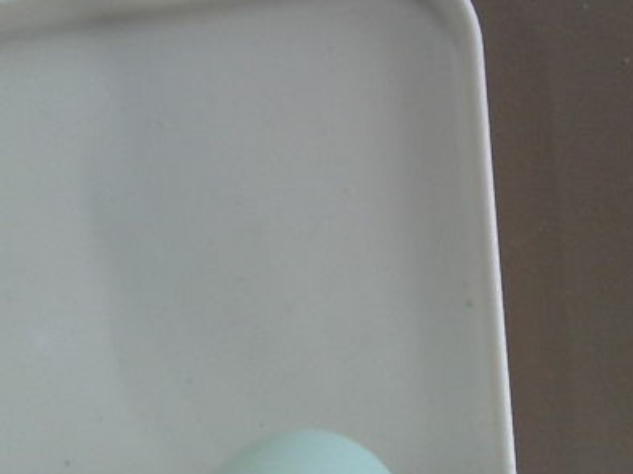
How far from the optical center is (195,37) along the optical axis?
23.5cm

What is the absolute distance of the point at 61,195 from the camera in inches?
9.91

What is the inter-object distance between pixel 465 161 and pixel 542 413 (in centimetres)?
7.7

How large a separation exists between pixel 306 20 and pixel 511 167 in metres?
0.075

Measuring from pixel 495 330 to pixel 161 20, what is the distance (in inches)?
5.52

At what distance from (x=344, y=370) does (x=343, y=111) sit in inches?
3.11

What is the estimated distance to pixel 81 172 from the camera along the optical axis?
0.817 feet

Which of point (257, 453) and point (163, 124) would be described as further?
point (163, 124)

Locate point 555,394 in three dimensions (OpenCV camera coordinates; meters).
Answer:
(0.070, 0.046, 0.213)

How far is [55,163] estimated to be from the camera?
9.90 inches

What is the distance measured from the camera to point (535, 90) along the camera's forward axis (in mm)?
208

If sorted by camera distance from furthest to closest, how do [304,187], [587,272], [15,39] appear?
1. [15,39]
2. [304,187]
3. [587,272]

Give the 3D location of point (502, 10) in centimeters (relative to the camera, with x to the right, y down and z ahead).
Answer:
(5.3, -6.4, 20.9)

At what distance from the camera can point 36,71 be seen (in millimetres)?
251

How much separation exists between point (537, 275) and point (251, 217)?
0.089 m

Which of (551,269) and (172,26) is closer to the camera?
(551,269)

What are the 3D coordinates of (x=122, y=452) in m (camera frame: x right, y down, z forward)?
(-0.065, 0.072, 0.252)

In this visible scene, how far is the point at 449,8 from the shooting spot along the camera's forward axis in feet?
0.682

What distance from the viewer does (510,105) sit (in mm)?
210

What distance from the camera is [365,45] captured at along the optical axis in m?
0.220

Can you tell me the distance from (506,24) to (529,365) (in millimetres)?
98

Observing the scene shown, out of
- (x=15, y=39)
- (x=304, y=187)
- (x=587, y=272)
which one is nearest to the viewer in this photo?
(x=587, y=272)
